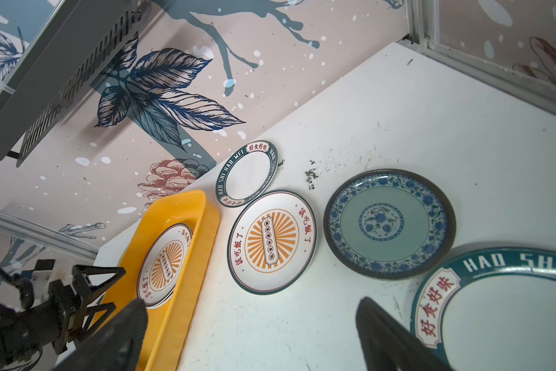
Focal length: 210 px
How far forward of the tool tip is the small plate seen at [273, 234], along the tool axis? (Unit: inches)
9.7 inches

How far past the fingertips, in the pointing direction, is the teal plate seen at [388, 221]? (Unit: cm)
17.7 centimeters

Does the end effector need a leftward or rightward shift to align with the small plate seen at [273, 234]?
Right

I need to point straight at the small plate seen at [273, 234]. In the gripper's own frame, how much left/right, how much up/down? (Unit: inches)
1.6 inches right and 6.3 inches down

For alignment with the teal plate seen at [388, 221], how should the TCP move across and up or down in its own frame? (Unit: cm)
19.1 centimeters right and 8.5 centimeters down

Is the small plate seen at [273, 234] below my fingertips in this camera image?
No

